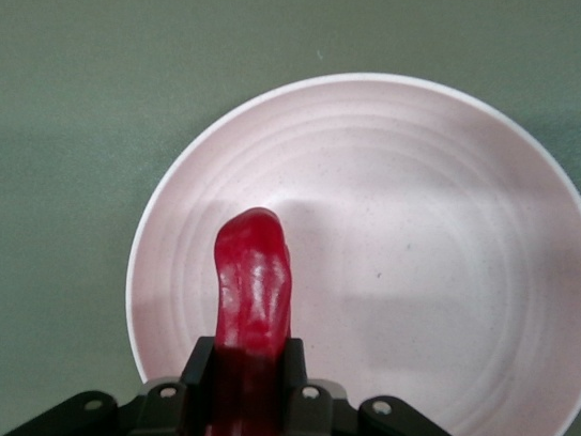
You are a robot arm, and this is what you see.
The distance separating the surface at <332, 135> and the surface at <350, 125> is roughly 0.9 centimeters.
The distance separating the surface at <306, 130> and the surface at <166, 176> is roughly 6.3 centimeters.
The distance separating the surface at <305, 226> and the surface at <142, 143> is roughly 8.7 centimeters.
